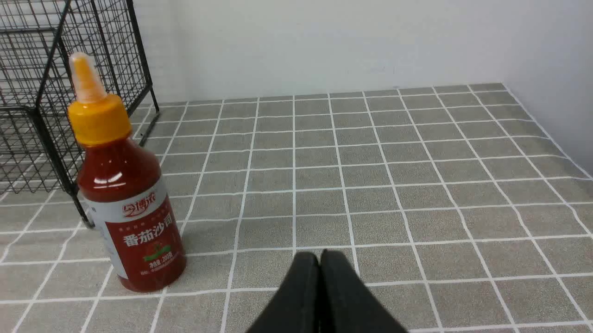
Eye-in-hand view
* **foreground pick, the point at (570, 99) vs the point at (135, 147):** point at (135, 147)
* **foreground pick, the point at (353, 293) vs the red sauce bottle at (132, 208):** point at (353, 293)
* **foreground pick, the point at (429, 44) vs the point at (181, 264):** point at (181, 264)
* **the point at (166, 54) distance from lens (cm):** 55.0
* **the point at (44, 64) z distance from camera (cm):** 54.4
